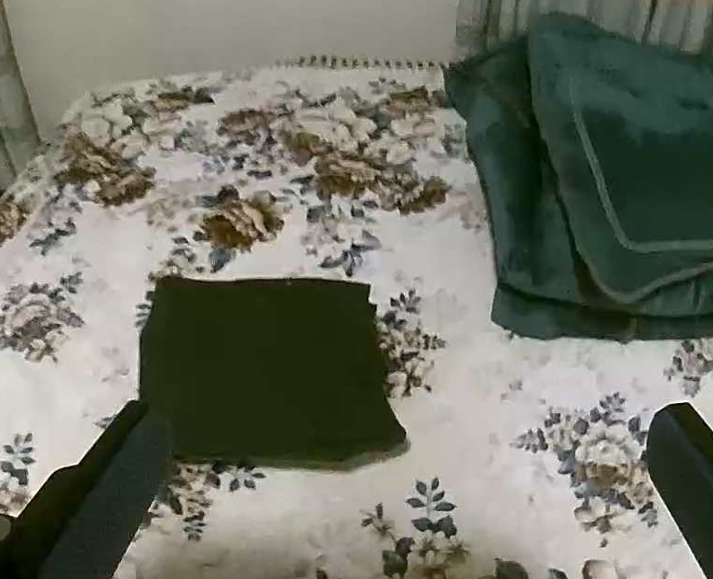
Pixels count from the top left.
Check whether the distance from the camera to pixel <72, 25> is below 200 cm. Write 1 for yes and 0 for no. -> 1
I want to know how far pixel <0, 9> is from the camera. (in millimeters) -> 1474 mm
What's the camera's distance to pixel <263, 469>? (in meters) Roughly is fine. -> 0.73 m
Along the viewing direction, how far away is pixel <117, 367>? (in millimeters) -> 830 mm
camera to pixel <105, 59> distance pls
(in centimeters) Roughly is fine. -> 167 cm
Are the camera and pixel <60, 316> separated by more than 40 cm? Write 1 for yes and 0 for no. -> 1
